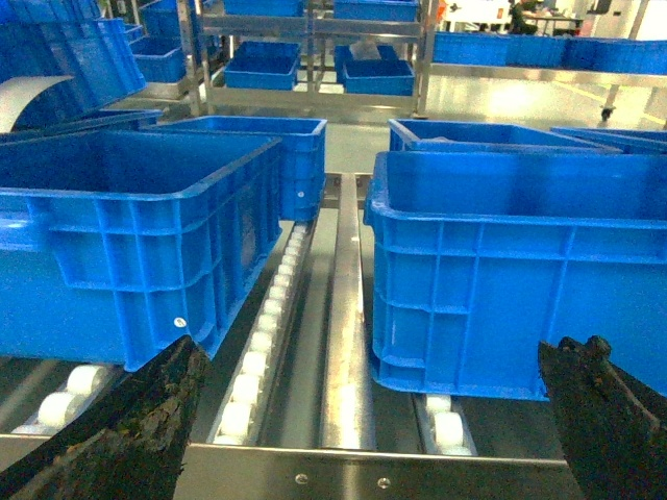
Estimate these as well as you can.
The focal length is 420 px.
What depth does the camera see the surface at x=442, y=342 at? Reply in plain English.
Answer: The distance from the camera to the surface at x=442, y=342 is 13.2 inches.
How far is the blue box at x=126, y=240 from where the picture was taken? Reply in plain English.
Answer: The blue box at x=126, y=240 has a depth from the camera of 12.4 inches.
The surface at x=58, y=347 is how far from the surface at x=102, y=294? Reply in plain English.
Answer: Measured point to point, the surface at x=102, y=294 and the surface at x=58, y=347 are 3.1 inches apart.
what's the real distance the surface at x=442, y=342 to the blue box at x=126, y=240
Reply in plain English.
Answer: As the crow flies, the surface at x=442, y=342 to the blue box at x=126, y=240 is 10.1 inches.
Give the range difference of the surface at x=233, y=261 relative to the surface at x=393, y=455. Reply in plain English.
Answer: Depth-wise, the surface at x=233, y=261 exceeds the surface at x=393, y=455 by 7.2 inches.
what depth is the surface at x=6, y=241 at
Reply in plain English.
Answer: The surface at x=6, y=241 is at a depth of 11.7 inches.
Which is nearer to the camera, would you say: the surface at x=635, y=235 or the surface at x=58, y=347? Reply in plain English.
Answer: Of the surface at x=635, y=235 and the surface at x=58, y=347, nearest the camera position is the surface at x=635, y=235.
